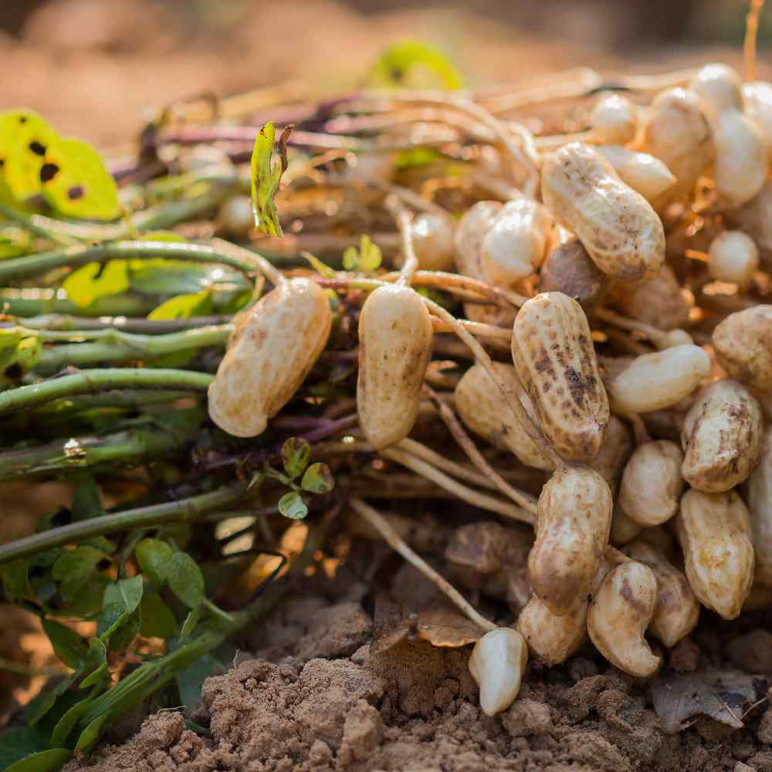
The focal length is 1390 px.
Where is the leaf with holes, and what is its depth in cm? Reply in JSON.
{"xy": [79, 181], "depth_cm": 36.7}
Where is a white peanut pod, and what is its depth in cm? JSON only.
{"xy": [561, 374], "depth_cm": 28.8}
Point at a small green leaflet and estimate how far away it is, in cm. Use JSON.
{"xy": [268, 177], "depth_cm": 30.4}
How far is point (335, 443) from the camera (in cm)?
32.4
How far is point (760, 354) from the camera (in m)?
0.300
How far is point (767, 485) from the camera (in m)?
0.303
